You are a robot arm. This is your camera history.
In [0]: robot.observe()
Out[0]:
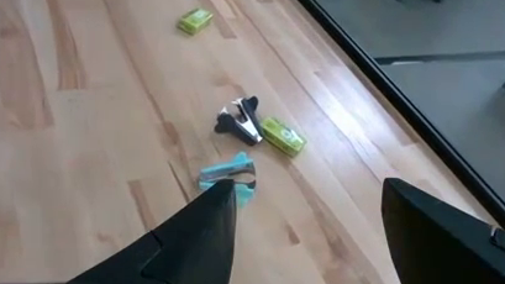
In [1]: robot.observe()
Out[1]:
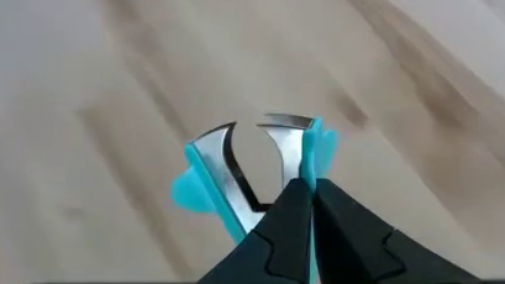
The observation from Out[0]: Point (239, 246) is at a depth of 37 cm.
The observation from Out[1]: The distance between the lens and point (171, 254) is 22 cm.
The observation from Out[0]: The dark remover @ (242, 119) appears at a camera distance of 46 cm.
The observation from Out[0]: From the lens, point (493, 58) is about 303 cm away.
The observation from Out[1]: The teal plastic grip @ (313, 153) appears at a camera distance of 11 cm.
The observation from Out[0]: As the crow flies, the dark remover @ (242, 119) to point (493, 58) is 327 cm.
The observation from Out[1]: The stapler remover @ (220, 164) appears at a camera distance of 13 cm.
